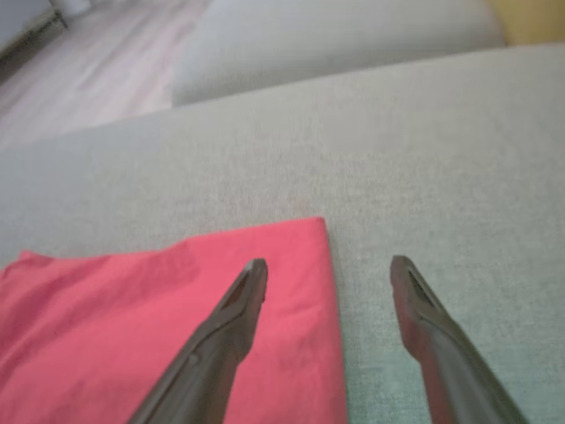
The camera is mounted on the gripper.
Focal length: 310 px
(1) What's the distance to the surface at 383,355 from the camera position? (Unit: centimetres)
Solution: Somewhere near 14.5 cm.
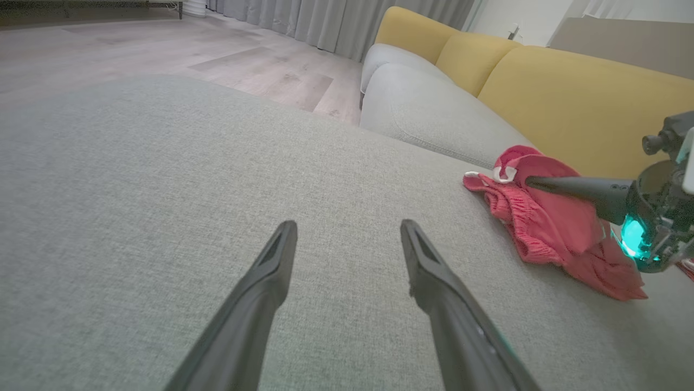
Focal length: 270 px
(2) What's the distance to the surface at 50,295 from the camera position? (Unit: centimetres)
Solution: Somewhere near 12.1 cm.
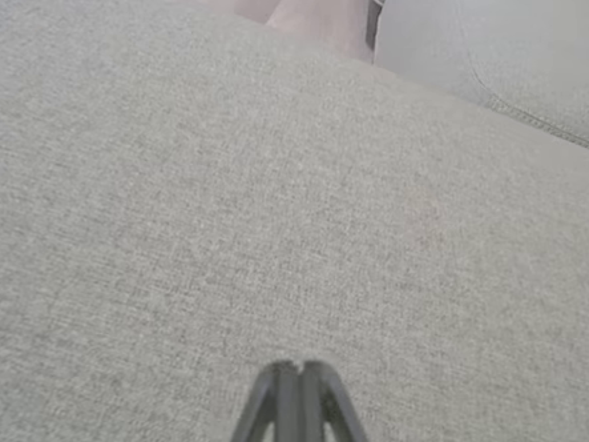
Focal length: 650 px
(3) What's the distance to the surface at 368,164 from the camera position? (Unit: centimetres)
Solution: Somewhere near 28.4 cm.
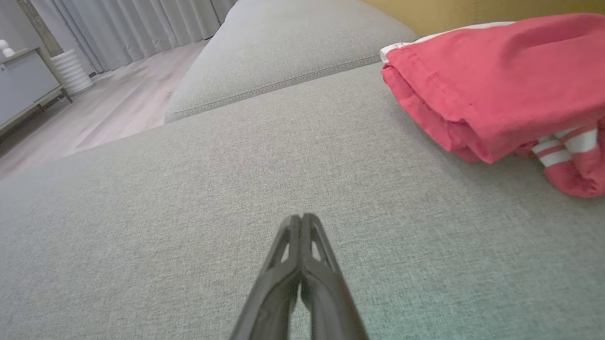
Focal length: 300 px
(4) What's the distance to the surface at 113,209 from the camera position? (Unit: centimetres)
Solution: Somewhere near 24.8 cm.
